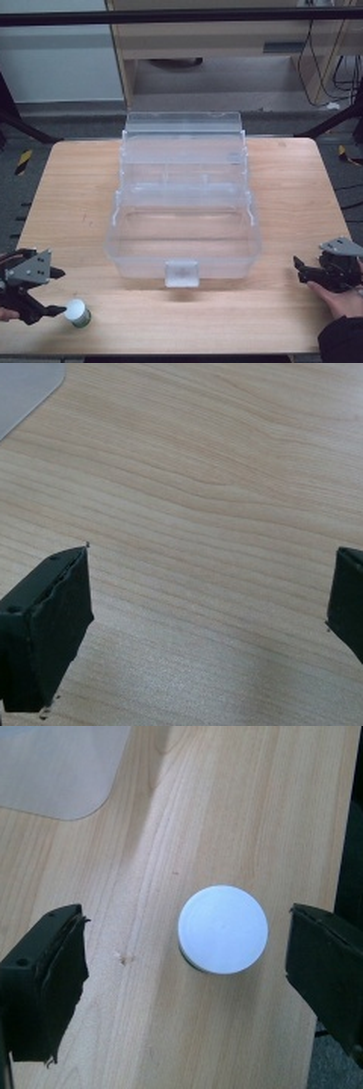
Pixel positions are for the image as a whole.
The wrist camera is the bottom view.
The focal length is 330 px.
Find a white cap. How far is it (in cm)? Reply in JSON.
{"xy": [223, 929], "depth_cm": 14.7}
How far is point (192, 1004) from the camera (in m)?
0.19
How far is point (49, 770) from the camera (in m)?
0.17
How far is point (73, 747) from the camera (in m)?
0.17
